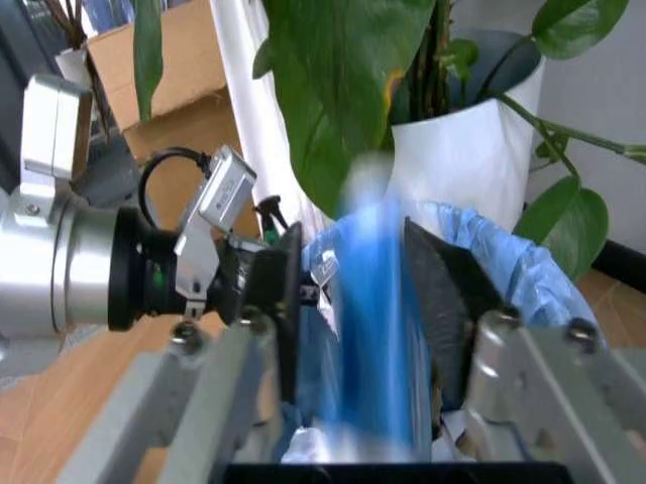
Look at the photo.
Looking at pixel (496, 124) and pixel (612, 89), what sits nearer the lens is pixel (496, 124).
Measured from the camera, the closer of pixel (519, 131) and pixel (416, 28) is pixel (416, 28).
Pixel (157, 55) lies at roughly 32.9 cm from the camera.
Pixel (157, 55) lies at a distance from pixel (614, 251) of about 87.0 cm.
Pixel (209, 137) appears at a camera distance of 91.8 cm.
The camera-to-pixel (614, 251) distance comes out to 67.8 cm.
